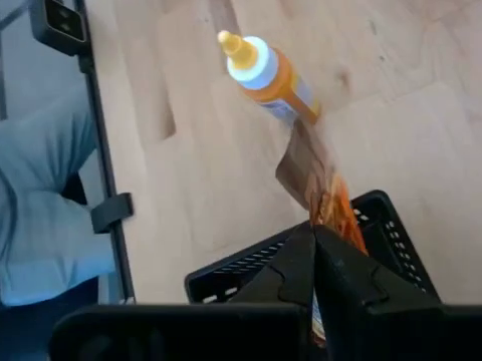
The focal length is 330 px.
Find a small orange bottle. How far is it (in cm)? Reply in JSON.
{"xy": [260, 68], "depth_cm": 18.2}
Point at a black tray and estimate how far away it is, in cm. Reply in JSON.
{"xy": [213, 284], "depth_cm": 24.1}
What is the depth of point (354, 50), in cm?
25.9
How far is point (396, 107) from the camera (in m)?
0.242
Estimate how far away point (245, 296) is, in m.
0.061
